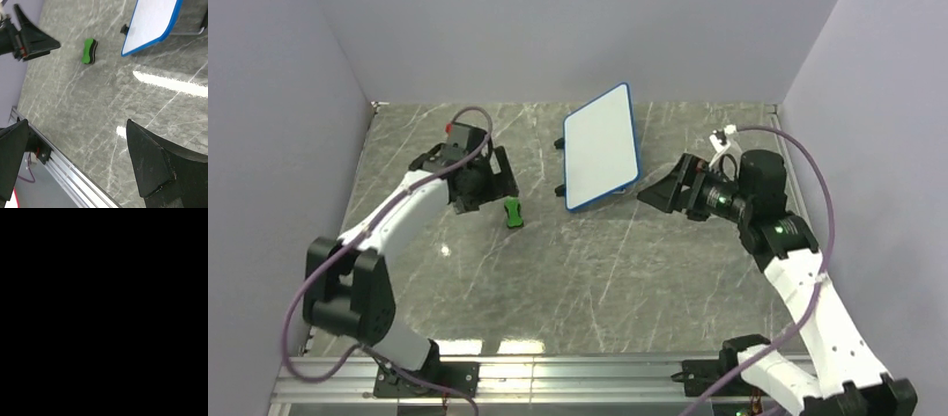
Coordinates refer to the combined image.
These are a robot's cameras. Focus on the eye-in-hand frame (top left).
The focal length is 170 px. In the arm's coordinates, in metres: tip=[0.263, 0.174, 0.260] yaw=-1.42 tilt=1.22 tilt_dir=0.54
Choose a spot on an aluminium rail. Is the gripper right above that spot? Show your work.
Aluminium rail: at (66, 169)
Where the gripper would land: (177, 129)
Offset right in the image ≈ -0.326 m
Offset up in the image ≈ -0.117 m
Image right, in the arm's axes = (cos(yaw), sin(yaw)) = (cos(-1.42), sin(-1.42)) = (0.150, -0.989)
Image up, in the arm's axes = (-sin(yaw), cos(yaw)) = (0.989, 0.150)
Move = offset right · image right + offset up · image up = -0.326 · (0.150, -0.989) + (-0.117) · (0.989, 0.150) = (-0.165, 0.305) m
Goal = tip + move = (0.263, 0.174) + (-0.165, 0.305) = (0.098, 0.479) m
Length of the move = √((-0.165)² + 0.305²) = 0.347 m
Lined up (within 0.02 m)? 0.347 ≥ 0.02, so no
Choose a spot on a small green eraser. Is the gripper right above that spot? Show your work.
Small green eraser: at (89, 51)
Where the gripper would land: (177, 129)
Offset right in the image ≈ -0.204 m
Offset up in the image ≈ 0.222 m
Image right, in the arm's axes = (cos(yaw), sin(yaw)) = (cos(-1.42), sin(-1.42)) = (0.150, -0.989)
Image up, in the arm's axes = (-sin(yaw), cos(yaw)) = (0.989, 0.150)
Move = offset right · image right + offset up · image up = -0.204 · (0.150, -0.989) + 0.222 · (0.989, 0.150) = (0.189, 0.235) m
Goal = tip + move = (0.263, 0.174) + (0.189, 0.235) = (0.452, 0.409) m
Length of the move = √(0.189² + 0.235²) = 0.302 m
Lined up (within 0.02 m)? 0.302 ≥ 0.02, so no
